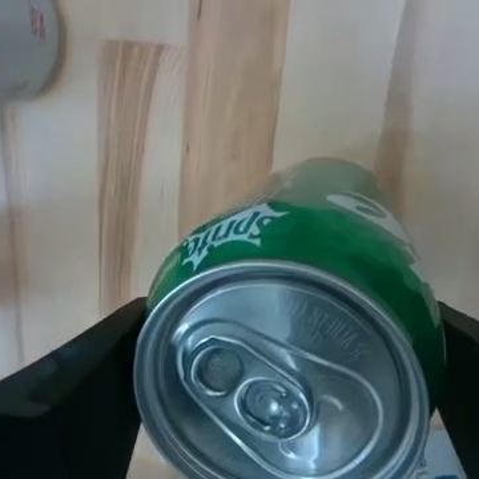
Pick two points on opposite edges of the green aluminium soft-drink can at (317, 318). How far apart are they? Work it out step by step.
True size ≈ 5.4 cm
Opposite edges: (148, 318), (438, 318)
Size in the image = 438 − 148 = 290 px
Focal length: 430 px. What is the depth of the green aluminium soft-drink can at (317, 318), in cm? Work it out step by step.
Depth = focal length × true size / size in the image = 430 × 5.4 / 290 = 8.0 cm
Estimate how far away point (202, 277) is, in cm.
7.7
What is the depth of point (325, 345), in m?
0.076
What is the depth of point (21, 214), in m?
0.233
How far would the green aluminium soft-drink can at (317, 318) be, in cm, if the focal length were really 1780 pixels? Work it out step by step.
Depth = focal length × true size / size in the image = 1780 × 5.4 / 290 = 33.1 cm
